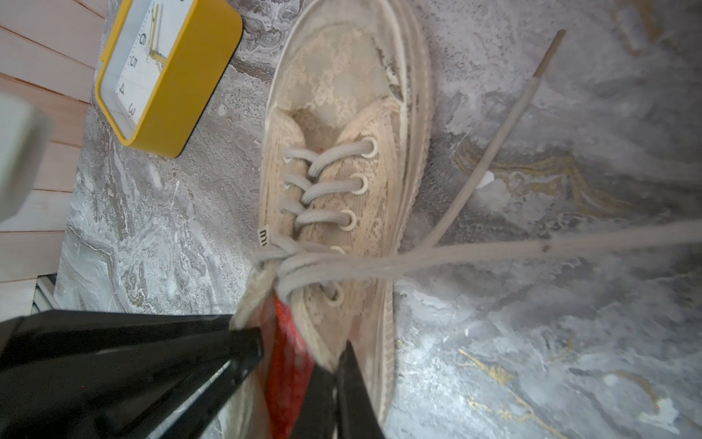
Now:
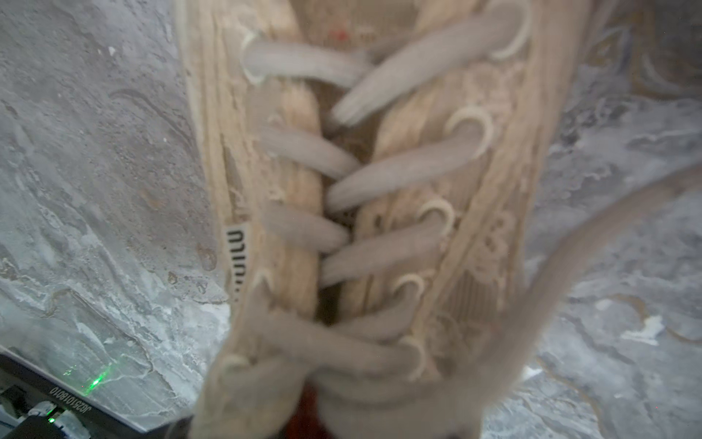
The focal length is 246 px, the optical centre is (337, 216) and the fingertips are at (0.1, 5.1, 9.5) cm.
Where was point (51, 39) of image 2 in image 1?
[229, 161]
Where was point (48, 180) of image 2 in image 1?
[194, 237]
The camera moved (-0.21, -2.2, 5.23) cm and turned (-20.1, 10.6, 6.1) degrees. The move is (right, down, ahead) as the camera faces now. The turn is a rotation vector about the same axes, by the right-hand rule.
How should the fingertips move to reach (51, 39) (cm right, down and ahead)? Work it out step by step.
Match in image 1: (229, 161)
Lens distortion: small
Corrected for the turn = (229, 161) rotated by (20.1, -10.6, -6.1) degrees = (132, 63)
Disparity in x = 132 - 51 = 81 px
Pixels from centre = 132 - 337 = -205 px
Depth = (focal length * move right - pixels from centre * move ahead) / disparity = (246 * (-0.21) - (-205) * 5.23) / 81 = (-51.66 - (-1072.15)) / 81 = 1020.49 / 81 = 12.6 cm
Right of the camera ≈ -14.7 cm
Down from the camera ≈ -8.5 cm
Offset = (right, down, depth) - fingertips = (-14.7, -8.5, 12.6) - (0.1, 5.1, 9.5) = (-14.8, -13.6, 3.1) cm
Between the fingers? no
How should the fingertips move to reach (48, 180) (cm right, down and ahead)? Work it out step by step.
Match in image 1: (194, 237)
Lens distortion: small
Corrected for the turn = (194, 237) rotated by (20.1, -10.6, -6.1) degrees = (119, 166)
Disparity in x = 119 - 48 = 71 px
Pixels from centre = 119 - 337 = -218 px
Depth = (focal length * move right - pixels from centre * move ahead) / disparity = (246 * (-0.21) - (-218) * 5.23) / 71 = (-51.66 - (-1140.14)) / 71 = 1088.48 / 71 = 15.3 cm
Right of the camera ≈ -18.1 cm
Down from the camera ≈ -2.1 cm
Offset = (right, down, depth) - fingertips = (-18.1, -2.1, 15.3) - (0.1, 5.1, 9.5) = (-18.2, -7.2, 5.8) cm
Between the fingers? no
